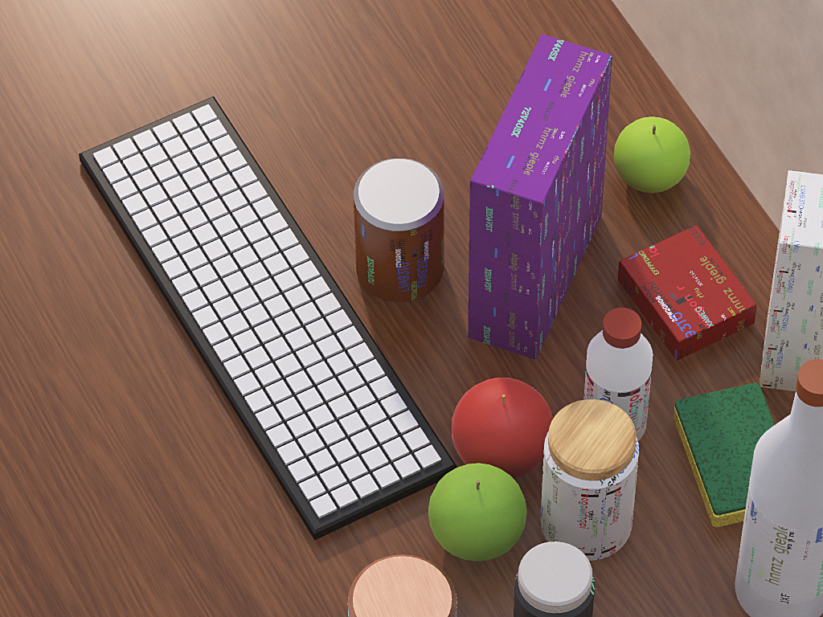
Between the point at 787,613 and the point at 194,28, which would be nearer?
the point at 787,613

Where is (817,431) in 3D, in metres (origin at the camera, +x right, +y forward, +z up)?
(0.294, 2.411, -0.089)

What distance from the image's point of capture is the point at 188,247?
2.797m

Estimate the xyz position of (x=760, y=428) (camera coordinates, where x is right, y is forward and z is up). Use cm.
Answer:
(28.1, 268.0, -9.7)

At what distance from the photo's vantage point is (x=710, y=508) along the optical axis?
8.688 feet

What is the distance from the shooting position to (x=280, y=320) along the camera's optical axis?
2754 mm

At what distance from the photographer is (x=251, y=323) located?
2752mm

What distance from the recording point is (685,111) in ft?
9.505

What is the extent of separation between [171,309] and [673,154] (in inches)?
17.41

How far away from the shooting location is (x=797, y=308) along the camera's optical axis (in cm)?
263.3

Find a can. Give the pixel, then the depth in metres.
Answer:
(399, 230), 2.695 metres

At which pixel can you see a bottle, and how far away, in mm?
(620,366), 2611 mm

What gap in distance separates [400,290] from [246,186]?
6.80 inches

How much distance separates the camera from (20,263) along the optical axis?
281.0 cm

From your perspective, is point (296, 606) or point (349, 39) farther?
point (349, 39)

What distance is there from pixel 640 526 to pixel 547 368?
0.550 ft

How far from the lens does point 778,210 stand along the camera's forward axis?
365.8cm

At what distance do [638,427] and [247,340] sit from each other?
1.087 feet
